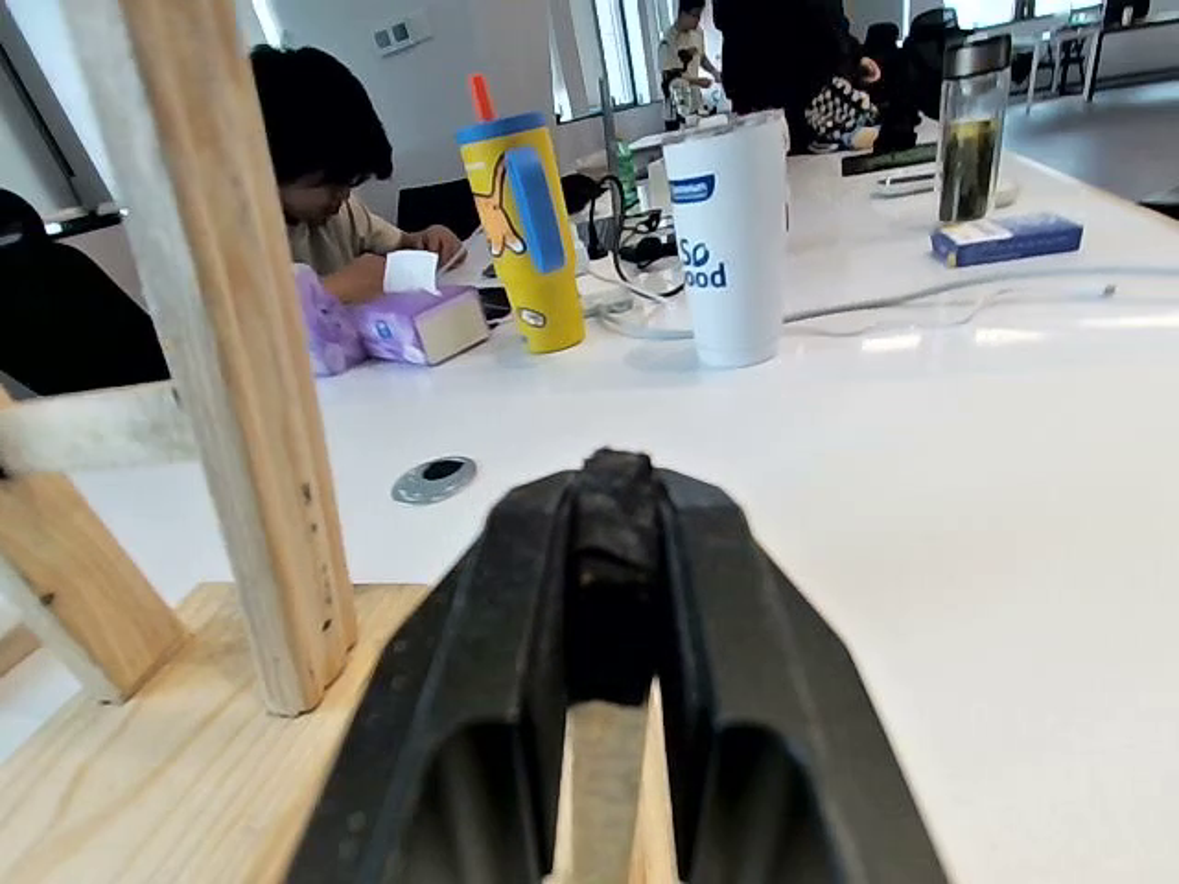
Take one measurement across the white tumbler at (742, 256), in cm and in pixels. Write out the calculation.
Physical size: about 15.5 cm
Edge pixels: (723, 128), (758, 361)
Apparent size = sqrt((758 - 723)^2 + (361 - 128)^2) = 236 px
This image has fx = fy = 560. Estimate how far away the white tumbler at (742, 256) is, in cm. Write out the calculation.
Depth = focal length * physical size / apparent size = 560 * 15.5 / 236 = 36.8 cm
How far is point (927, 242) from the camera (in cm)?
56.6
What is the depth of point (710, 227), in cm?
39.9
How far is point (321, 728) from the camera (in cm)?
18.3
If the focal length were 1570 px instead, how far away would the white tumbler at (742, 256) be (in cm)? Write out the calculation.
Depth = focal length * physical size / apparent size = 1570 * 15.5 / 236 = 103.1 cm
